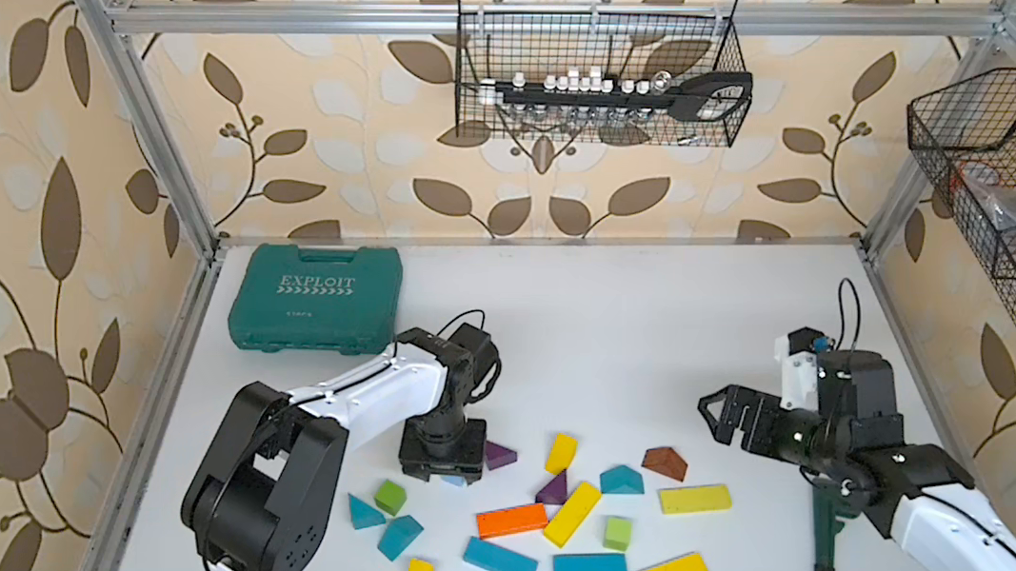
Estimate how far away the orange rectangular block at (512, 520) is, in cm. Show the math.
Edge pixels: (477, 525), (546, 514)
True span ≈ 9.2 cm
Span in the image = √((546 - 477)² + (525 - 514)²) = 70 px
Focal length ≈ 700 px
Depth = focal length · true span / span in the image = 700 · 9.2 / 70 = 92.0 cm
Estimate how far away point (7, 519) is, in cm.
78.4
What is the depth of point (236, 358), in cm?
107.9
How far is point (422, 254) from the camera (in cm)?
122.0
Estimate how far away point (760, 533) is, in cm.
89.6
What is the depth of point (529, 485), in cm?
93.4
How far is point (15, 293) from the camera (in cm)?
79.0
